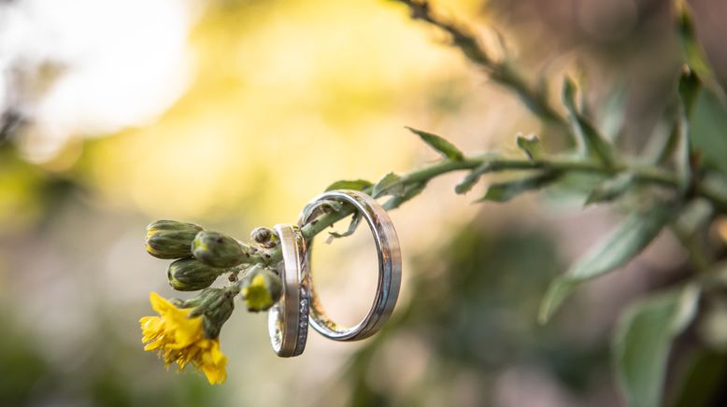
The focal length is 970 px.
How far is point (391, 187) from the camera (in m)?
0.14
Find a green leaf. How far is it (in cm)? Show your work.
Position in the image: (607, 254)
Edge pixels: (538, 315), (669, 205)
Size in the image = sqrt((669 - 538)**2 + (315 - 205)**2) = 171 px
Physical size ~ 3.1 cm
Distance from the camera = focal length * physical size / size in the image = 970 * 3.1 / 171 = 17.6 cm
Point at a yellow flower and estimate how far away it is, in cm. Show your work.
Position in the image: (182, 340)
Edge pixels: (149, 300), (226, 377)
Size in the image = sqrt((226 - 149)**2 + (377 - 300)**2) = 109 px
Physical size ~ 1.6 cm
Distance from the camera = focal length * physical size / size in the image = 970 * 1.6 / 109 = 14.2 cm
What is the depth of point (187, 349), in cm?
14.3
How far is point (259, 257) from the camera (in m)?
0.14
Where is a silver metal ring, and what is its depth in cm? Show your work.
Position in the image: (384, 266)
Edge pixels: (360, 339), (362, 193)
Size in the image = sqrt((362 - 360)**2 + (339 - 193)**2) = 146 px
Physical size ~ 2.0 cm
Distance from the camera = focal length * physical size / size in the image = 970 * 2.0 / 146 = 13.3 cm
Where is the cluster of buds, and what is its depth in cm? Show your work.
Position in the image: (213, 264)
Edge pixels: (146, 236), (277, 300)
Size in the image = sqrt((277 - 146)**2 + (300 - 236)**2) = 146 px
Physical size ~ 2.1 cm
Distance from the camera = focal length * physical size / size in the image = 970 * 2.1 / 146 = 14.0 cm
